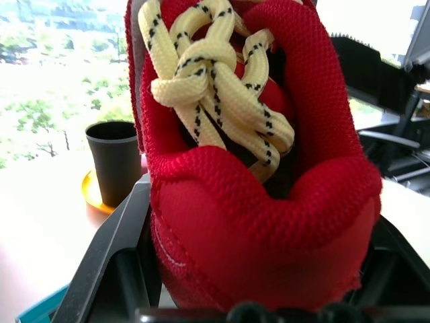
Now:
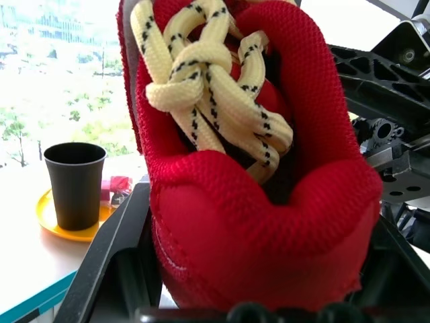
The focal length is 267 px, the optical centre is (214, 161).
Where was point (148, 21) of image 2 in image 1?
moved
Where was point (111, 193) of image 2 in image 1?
hidden
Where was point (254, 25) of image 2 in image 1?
moved
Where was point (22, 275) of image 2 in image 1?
[76, 248]
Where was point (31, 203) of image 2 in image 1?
[75, 182]
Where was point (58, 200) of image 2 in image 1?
[102, 178]
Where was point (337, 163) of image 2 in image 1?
on the gripper
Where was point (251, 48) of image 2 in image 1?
moved
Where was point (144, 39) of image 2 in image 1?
moved
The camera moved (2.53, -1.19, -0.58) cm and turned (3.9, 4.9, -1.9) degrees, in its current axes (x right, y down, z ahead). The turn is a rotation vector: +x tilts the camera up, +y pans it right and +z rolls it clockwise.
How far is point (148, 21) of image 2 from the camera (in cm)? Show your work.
In image 1: it moved, so can't triangulate
Depth: about 6.1 cm
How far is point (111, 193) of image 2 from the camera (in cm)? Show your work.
In image 1: hidden, so can't triangulate
Depth: about 46.1 cm
